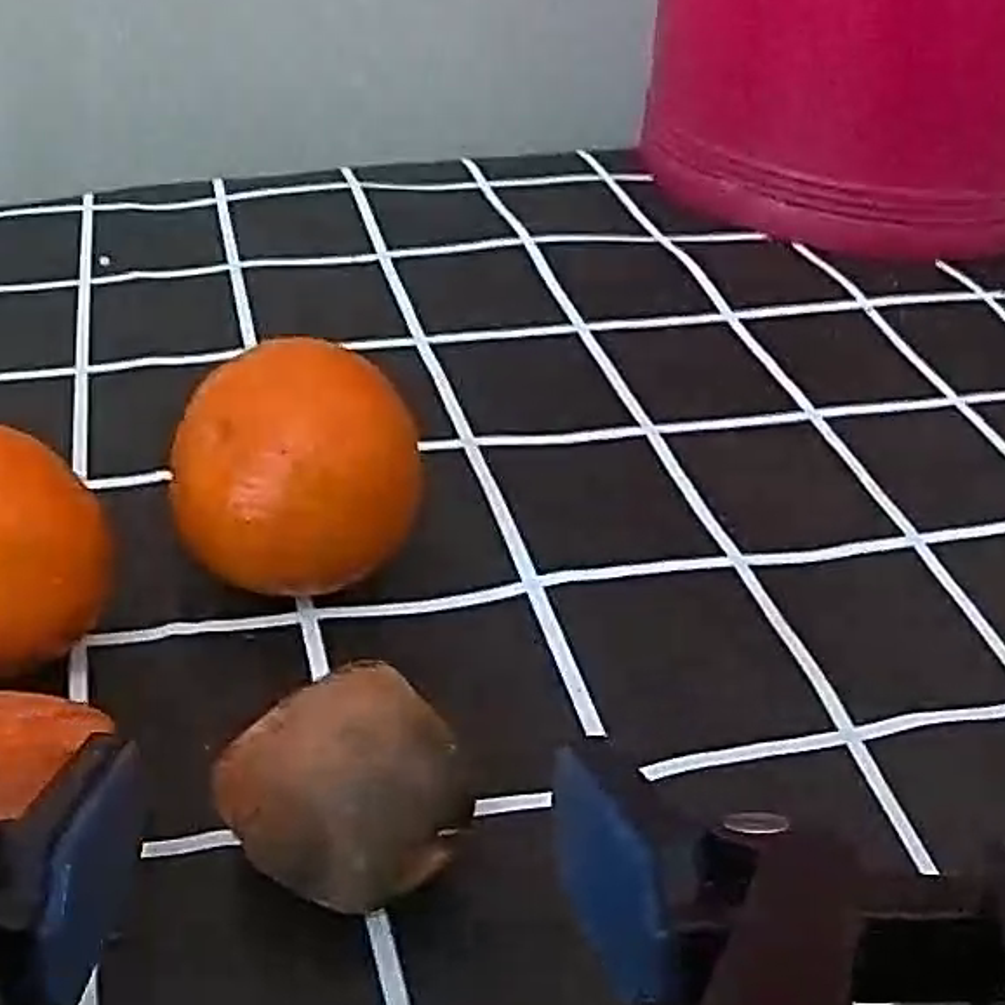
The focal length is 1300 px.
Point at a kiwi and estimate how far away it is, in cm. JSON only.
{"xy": [341, 785], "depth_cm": 15.2}
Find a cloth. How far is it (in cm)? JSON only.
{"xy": [962, 503], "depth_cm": 24.3}
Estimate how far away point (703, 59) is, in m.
0.36
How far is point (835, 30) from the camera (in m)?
0.33
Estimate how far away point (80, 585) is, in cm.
19.5
